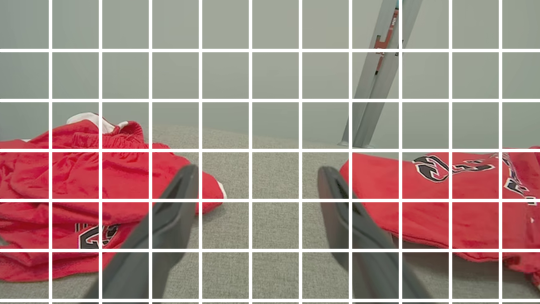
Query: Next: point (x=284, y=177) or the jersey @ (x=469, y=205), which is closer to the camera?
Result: The jersey @ (x=469, y=205).
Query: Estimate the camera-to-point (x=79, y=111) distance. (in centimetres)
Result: 73.7 centimeters.
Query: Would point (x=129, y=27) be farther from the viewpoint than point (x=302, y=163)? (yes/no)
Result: Yes.
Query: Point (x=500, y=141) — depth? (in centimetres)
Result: 78.6 centimeters.
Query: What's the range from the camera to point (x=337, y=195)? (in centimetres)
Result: 9.0 centimeters.
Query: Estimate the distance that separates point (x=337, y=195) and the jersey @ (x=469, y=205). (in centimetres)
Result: 24.1 centimeters.
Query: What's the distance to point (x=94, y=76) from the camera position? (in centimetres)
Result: 70.0 centimeters.
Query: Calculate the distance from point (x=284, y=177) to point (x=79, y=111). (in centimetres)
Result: 65.1 centimeters.
